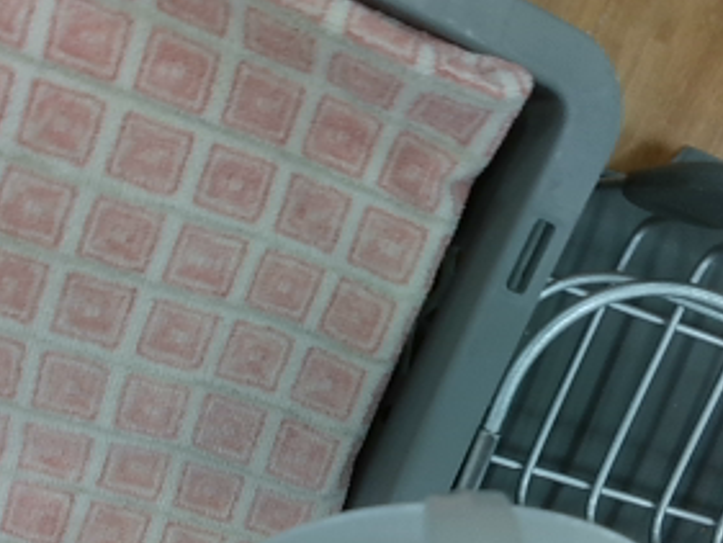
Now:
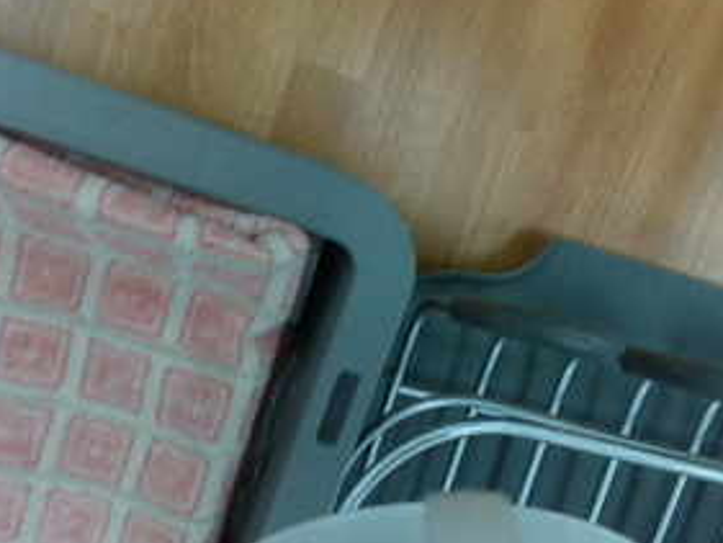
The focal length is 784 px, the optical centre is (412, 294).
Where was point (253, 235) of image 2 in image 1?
[481, 70]
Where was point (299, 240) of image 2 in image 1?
[527, 78]
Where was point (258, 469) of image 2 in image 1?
[419, 328]
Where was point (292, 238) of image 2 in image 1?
[520, 75]
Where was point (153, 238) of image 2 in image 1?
[393, 60]
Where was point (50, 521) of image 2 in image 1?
[232, 353]
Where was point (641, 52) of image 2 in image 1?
out of view
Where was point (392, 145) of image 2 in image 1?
hidden
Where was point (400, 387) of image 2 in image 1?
hidden
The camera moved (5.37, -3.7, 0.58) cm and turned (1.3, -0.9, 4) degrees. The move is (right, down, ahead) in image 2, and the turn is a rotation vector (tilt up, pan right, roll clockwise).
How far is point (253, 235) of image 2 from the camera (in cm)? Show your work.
Same point in image 1: (481, 70)
Lens distortion: small
Without the rotation = (481, 70) rotated by (-1.3, 0.9, -4) degrees = (478, 84)
Parallax in x = 478 - 253 = 225 px
Pixels from centre = 478 - 412 = 66 px
Depth = (focal length * move right - pixels from centre * move ahead) / parallax = (784 * 5.37 - 66 * 0.58) / 225 = (4210.08 - 38.28) / 225 = 4171.8 / 225 = 18.5 cm
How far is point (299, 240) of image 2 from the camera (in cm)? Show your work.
Same point in image 1: (527, 78)
Lens distortion: small
Without the rotation = (527, 78) rotated by (-1.3, 0.9, -4) degrees = (524, 89)
Parallax in x = 524 - 299 = 225 px
Pixels from centre = 524 - 412 = 112 px
Depth = (focal length * move right - pixels from centre * move ahead) / parallax = (784 * 5.37 - 112 * 0.58) / 225 = (4210.08 - 64.96) / 225 = 4145.12 / 225 = 18.4 cm
